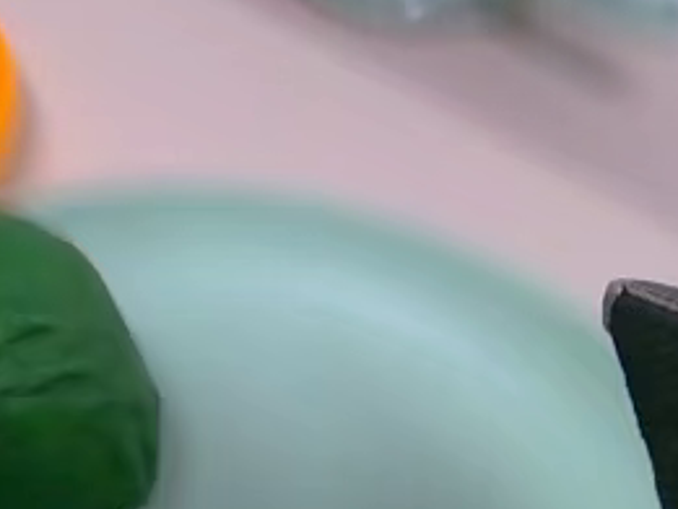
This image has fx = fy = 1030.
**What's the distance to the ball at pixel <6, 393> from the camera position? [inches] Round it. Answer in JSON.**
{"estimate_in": 6}

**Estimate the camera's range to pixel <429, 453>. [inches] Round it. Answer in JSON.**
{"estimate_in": 9}

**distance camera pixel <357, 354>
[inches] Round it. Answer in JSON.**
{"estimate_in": 10}

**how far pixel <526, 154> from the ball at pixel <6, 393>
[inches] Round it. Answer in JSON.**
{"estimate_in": 10}

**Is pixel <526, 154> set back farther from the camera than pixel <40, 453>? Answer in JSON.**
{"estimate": true}

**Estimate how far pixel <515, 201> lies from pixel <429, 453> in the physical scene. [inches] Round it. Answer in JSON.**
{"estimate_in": 5}

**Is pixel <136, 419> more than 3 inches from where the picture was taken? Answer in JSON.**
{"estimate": true}

